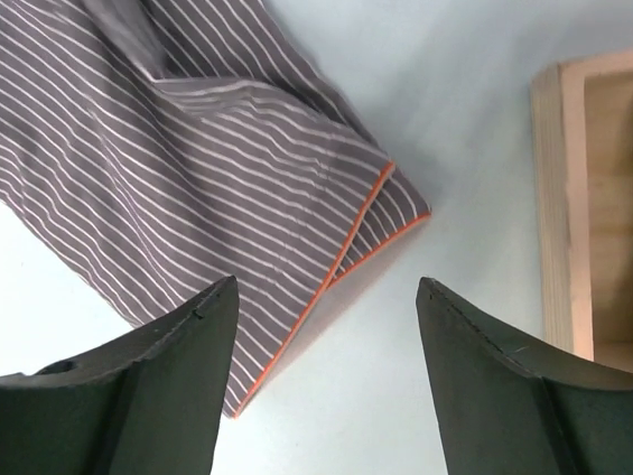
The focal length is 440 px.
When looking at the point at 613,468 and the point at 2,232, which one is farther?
the point at 2,232

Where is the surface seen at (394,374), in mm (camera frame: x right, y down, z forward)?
(39, 69, 219)

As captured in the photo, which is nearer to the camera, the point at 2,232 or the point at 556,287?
the point at 556,287

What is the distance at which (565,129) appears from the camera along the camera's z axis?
12.9 centimetres

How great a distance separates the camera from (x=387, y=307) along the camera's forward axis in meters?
0.211

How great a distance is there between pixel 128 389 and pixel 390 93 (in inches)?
6.30

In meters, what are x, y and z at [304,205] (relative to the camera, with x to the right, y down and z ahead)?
(-0.007, -0.015, 0.207)

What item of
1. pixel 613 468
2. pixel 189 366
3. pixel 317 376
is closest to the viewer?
pixel 613 468

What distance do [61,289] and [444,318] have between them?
24.1 cm

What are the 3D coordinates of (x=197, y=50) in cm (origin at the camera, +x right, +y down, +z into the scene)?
(-5.7, -8.8, 20.6)

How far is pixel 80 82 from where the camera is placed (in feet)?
0.730

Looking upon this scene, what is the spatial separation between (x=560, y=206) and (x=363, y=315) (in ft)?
0.348

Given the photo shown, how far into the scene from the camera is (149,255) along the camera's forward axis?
0.236 metres

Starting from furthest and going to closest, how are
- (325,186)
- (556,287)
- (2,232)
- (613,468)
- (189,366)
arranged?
(2,232)
(325,186)
(556,287)
(189,366)
(613,468)

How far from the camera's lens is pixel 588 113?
0.537 ft

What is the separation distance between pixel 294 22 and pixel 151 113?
0.081 metres

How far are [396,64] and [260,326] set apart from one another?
0.141 meters

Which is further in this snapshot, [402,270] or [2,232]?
[2,232]

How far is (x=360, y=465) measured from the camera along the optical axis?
23.4cm

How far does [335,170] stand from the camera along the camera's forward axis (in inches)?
7.84

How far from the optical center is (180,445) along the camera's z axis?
3.67 inches

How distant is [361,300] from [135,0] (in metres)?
0.179

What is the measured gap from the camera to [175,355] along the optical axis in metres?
0.090
